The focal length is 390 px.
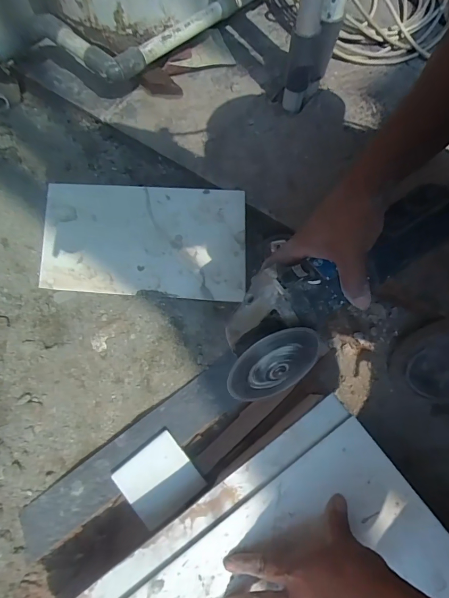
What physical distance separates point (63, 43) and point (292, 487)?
73.6 centimetres

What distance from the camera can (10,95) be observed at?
0.710m

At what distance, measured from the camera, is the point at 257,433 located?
511 mm

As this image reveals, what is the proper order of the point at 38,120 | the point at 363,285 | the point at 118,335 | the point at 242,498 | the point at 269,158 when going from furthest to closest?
the point at 38,120
the point at 269,158
the point at 118,335
the point at 242,498
the point at 363,285

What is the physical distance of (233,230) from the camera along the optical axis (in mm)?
565

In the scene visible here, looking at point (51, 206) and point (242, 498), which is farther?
point (51, 206)

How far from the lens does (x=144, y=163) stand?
650 mm

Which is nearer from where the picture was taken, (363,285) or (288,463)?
(363,285)

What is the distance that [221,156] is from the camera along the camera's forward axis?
0.609 meters

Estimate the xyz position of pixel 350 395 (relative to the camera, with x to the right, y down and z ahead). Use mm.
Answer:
(170, 131, 521)

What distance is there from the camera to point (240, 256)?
561 millimetres

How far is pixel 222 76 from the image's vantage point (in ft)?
2.253

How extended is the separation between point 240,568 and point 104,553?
0.193m

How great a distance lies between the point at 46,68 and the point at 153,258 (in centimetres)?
47.0

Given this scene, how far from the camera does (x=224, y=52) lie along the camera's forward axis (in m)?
0.706

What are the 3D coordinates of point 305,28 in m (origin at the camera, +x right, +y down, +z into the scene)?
(0.113, -0.379, 0.540)

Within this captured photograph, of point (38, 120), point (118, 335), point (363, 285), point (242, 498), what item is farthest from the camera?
point (38, 120)

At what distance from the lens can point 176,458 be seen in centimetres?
49.2

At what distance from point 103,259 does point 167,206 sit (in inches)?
4.75

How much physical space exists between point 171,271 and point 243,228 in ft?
0.407

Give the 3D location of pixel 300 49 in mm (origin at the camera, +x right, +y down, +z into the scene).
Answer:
(111, -367, 566)

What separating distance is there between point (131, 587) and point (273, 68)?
0.791 m

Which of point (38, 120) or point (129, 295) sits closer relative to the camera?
point (129, 295)
